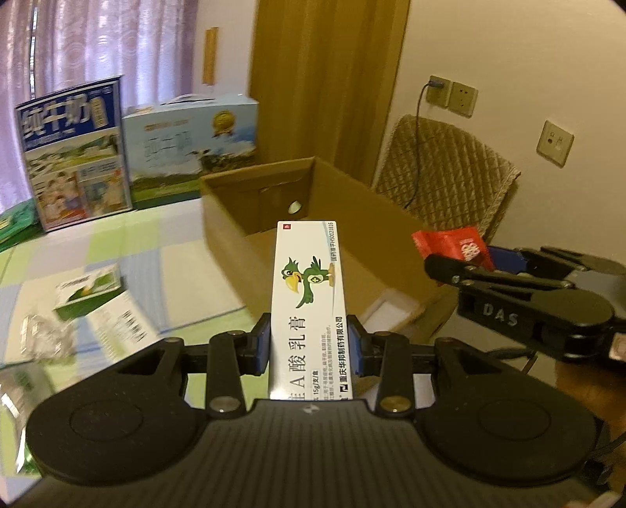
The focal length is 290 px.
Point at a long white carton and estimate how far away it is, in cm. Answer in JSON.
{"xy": [309, 357], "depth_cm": 12.7}
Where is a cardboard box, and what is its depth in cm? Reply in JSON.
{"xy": [177, 143], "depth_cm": 49.6}
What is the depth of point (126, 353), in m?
0.271
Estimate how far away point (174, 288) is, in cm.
39.2
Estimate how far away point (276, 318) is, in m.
0.140
